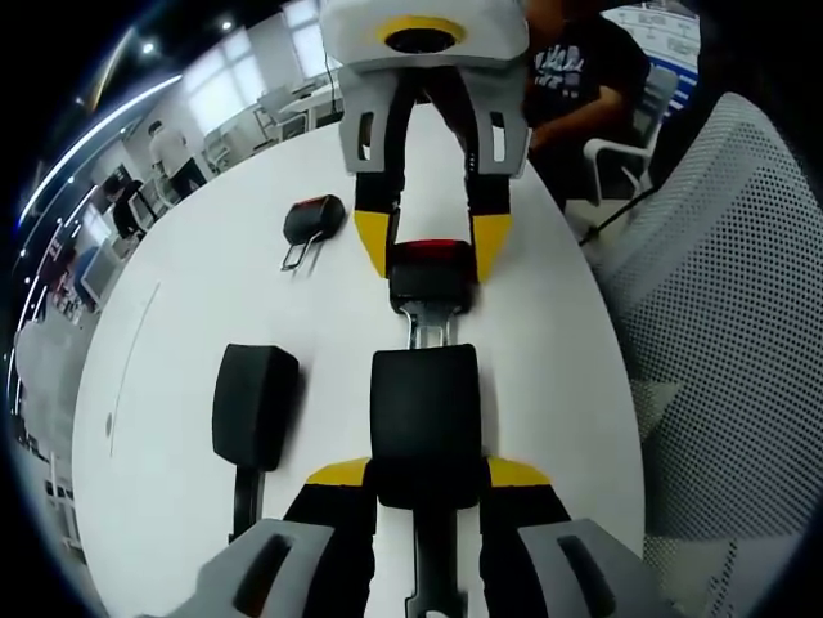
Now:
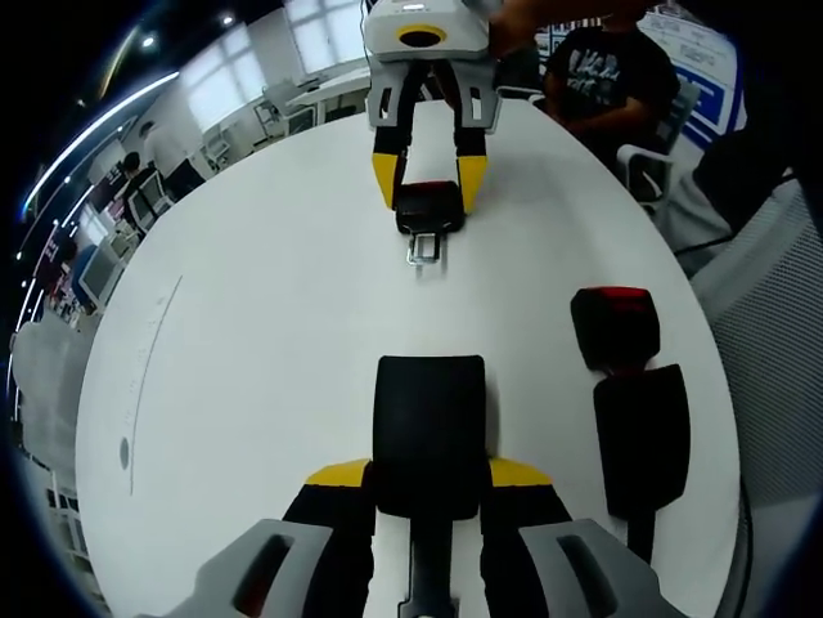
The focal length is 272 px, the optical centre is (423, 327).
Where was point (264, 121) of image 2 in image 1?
[264, 125]
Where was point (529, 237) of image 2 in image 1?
hidden
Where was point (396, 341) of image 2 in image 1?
[263, 320]
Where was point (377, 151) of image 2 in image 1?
moved
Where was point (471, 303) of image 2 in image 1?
[320, 287]
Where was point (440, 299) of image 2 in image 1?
[300, 286]
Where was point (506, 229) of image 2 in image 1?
hidden
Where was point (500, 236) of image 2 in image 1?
hidden
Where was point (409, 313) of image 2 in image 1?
[277, 298]
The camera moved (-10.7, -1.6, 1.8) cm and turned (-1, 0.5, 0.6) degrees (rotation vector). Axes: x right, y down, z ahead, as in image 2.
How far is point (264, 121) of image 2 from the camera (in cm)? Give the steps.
Same point in image 1: (264, 125)
Lens distortion: too large to triangulate
Depth by eye ≈ 253.0 cm
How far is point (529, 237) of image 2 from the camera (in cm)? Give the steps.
Same point in image 1: hidden, so can't triangulate
Depth by eye ≈ 18.9 cm
